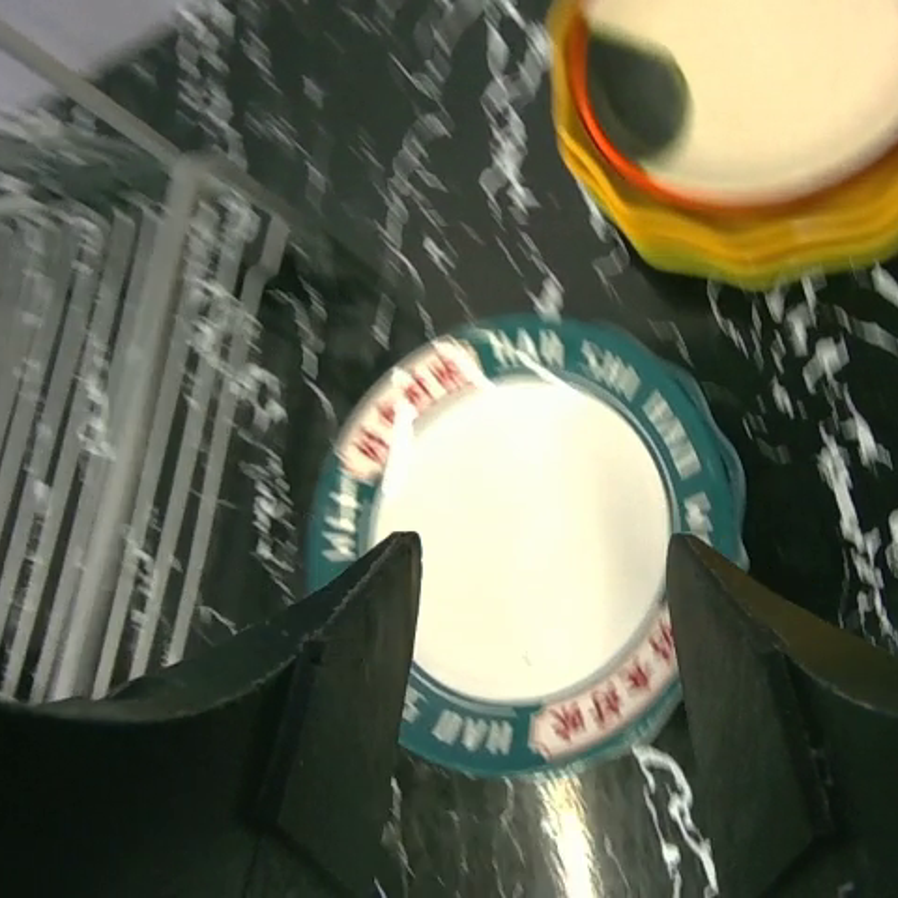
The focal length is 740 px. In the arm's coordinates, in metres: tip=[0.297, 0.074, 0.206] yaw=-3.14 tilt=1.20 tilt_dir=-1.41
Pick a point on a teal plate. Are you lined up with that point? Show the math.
Teal plate: at (614, 709)
Spot straight below the gripper: (714, 618)
Error right in the picture ≈ -0.037 m
Error up in the picture ≈ -0.036 m
Picture right, in the arm's axes = (cos(yaw), sin(yaw)) = (cos(-3.14), sin(-3.14)) = (-1.000, -0.002)
Picture up, in the arm's axes = (-sin(yaw), cos(yaw)) = (0.002, -1.000)
Move = error right × picture right + error up × picture up = -0.037 × (-1.000, -0.002) + (-0.036) × (0.002, -1.000) = (0.037, 0.036) m
New position = tip + move = (0.297, 0.074) + (0.037, 0.036) = (0.334, 0.110) m
Length of the move = √(0.037² + 0.036²) = 0.052 m
Lined up (within 0.02 m)? 0.052 ≥ 0.02, so no
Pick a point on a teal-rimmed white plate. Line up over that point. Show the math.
Teal-rimmed white plate: at (545, 453)
Spot straight below the gripper: (714, 618)
Error right in the picture ≈ -0.069 m
Error up in the picture ≈ 0.076 m
Picture right, in the arm's axes = (cos(yaw), sin(yaw)) = (cos(-3.14), sin(-3.14)) = (-1.000, -0.002)
Picture up, in the arm's axes = (-sin(yaw), cos(yaw)) = (0.002, -1.000)
Move = error right × picture right + error up × picture up = -0.069 × (-1.000, -0.002) + 0.076 × (0.002, -1.000) = (0.069, -0.076) m
New position = tip + move = (0.297, 0.074) + (0.069, -0.076) = (0.366, -0.002) m
Length of the move = √(0.069² + (-0.076)²) = 0.103 m
Lined up before the move (within 0.02 m)? 0.103 ≥ 0.02, so no
